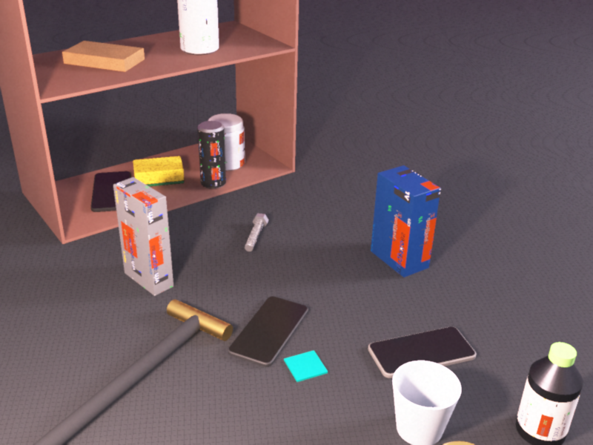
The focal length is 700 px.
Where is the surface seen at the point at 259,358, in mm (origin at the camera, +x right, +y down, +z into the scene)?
(-55, 198, 1023)

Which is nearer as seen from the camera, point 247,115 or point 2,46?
point 2,46

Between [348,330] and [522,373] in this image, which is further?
[348,330]

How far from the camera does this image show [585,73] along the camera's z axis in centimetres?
214.5

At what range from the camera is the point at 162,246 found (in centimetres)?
112.6

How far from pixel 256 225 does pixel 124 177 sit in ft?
1.126

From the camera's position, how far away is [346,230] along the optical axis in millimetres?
1344

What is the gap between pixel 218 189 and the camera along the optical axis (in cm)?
145.8

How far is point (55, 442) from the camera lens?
34.23 inches

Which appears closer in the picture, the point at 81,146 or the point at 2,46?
the point at 2,46

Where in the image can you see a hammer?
(138, 369)

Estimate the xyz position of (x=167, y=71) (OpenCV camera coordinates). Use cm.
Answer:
(-23.2, -27.2, 126.7)

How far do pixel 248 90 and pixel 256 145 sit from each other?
12.9 cm

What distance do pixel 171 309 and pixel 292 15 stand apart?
63.5 centimetres

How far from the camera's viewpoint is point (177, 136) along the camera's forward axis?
169.1 cm

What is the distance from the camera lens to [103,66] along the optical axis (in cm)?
126.8

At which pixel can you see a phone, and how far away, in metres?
(268, 331), 1.074 metres

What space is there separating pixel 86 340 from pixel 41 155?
35.7 cm

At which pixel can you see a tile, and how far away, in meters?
[305, 366], 1.019 meters

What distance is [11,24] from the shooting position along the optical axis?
3.689ft
